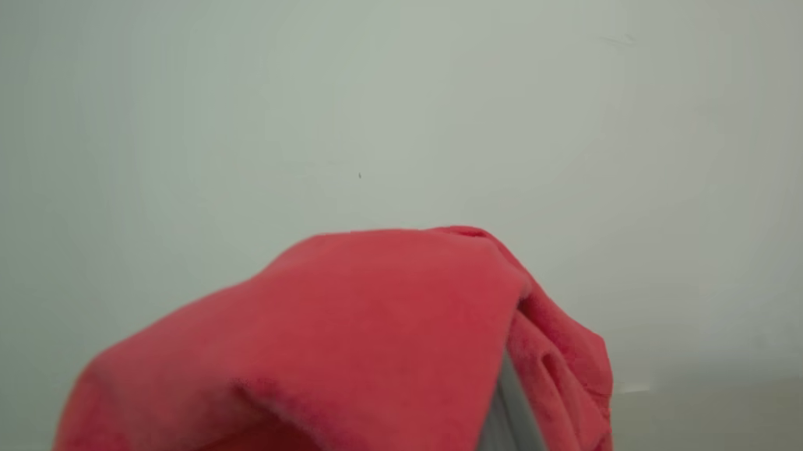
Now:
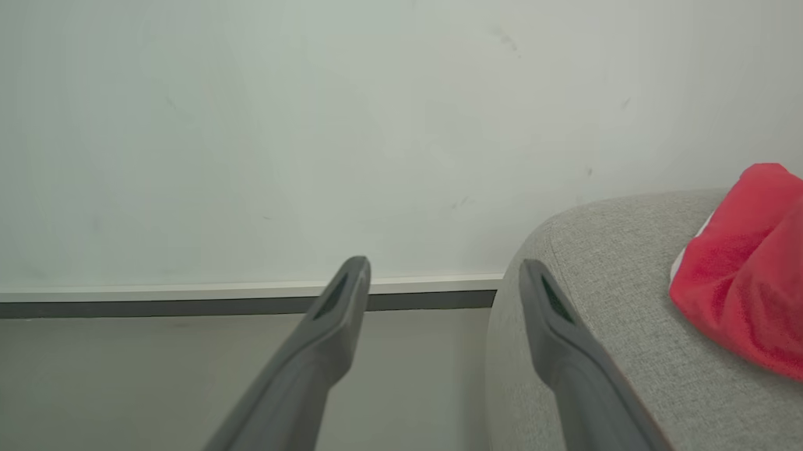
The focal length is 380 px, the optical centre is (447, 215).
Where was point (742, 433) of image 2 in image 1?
out of view
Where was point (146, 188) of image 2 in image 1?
[61, 366]
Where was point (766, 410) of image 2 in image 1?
out of view
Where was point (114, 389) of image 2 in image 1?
out of view
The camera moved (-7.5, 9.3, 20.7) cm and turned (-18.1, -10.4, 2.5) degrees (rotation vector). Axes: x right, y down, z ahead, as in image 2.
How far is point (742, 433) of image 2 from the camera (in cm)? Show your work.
Match in image 1: out of view, so can't triangulate
Estimated depth ≈ 14.1 cm
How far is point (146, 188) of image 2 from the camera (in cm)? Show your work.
Match in image 1: (61, 366)
Lens distortion: too large to triangulate
Estimated depth ≈ 49.7 cm
